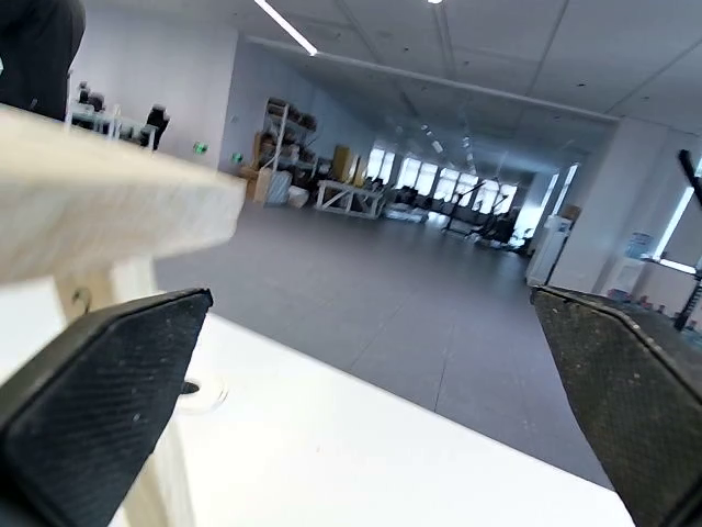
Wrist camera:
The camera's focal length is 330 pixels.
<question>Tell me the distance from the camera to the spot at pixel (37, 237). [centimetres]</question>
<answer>Looks like 7.1 cm.</answer>
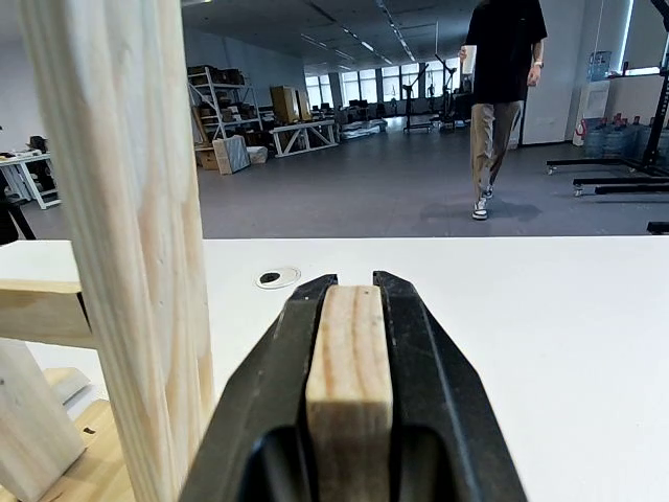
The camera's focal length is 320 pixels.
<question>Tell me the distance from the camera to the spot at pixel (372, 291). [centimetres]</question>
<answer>Looks like 7.8 cm.</answer>
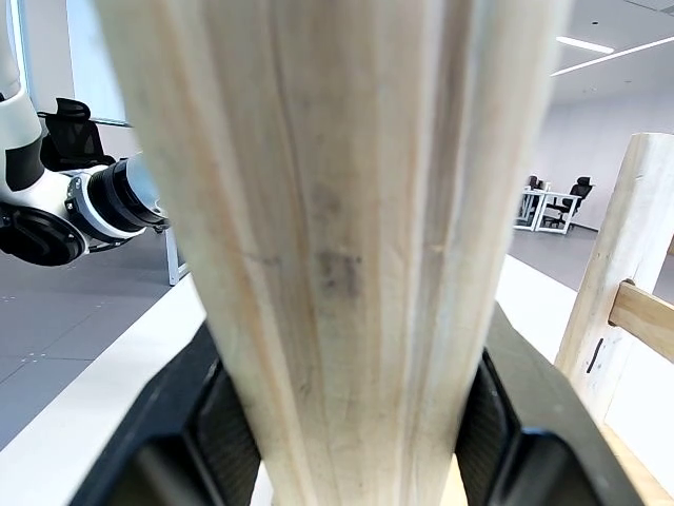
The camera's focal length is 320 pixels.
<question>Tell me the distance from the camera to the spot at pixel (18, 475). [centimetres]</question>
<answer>Looks like 20.0 cm.</answer>
